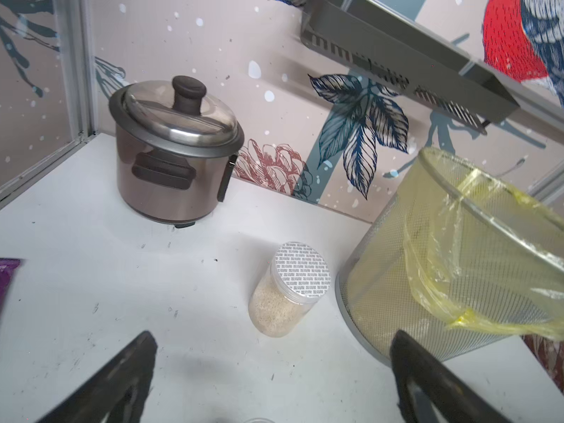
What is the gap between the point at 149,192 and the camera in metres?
0.359

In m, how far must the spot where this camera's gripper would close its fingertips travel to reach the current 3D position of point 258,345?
0.293

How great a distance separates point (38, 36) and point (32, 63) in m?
0.045

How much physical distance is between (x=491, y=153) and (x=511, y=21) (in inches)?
11.55

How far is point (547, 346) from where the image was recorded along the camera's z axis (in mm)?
637

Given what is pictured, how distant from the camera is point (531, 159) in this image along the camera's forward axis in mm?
679

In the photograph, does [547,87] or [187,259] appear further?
[547,87]

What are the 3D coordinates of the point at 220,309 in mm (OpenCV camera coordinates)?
(-96, 142, 366)

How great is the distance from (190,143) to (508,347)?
812 mm

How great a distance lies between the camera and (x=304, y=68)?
1.739 feet

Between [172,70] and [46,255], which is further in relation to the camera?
[172,70]

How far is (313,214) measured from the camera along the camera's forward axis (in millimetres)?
656

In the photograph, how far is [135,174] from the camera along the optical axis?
0.309m

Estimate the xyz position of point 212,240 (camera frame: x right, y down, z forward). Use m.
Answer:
(-0.134, 0.052, 0.452)

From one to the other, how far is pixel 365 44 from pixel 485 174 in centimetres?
30.6

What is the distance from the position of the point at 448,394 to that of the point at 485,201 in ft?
1.658

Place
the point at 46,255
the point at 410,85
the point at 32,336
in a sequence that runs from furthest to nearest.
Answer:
the point at 410,85 > the point at 46,255 > the point at 32,336

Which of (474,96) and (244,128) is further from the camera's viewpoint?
(244,128)

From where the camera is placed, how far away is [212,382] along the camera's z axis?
0.298m

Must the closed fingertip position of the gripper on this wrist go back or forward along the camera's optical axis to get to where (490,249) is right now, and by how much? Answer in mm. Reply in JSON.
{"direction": "forward", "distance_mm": 170}

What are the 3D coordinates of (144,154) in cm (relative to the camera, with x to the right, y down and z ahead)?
(-19.1, -7.4, 32.0)

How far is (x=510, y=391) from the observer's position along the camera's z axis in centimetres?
49.6

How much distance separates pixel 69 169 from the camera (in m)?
0.428

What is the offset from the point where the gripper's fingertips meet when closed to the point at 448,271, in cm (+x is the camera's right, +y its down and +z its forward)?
(20.2, 1.8, 19.9)

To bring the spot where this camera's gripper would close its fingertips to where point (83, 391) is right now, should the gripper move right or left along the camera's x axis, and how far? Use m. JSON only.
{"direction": "left", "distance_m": 0.051}

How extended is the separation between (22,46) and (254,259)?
0.519m

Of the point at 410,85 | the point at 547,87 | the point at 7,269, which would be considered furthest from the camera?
the point at 547,87
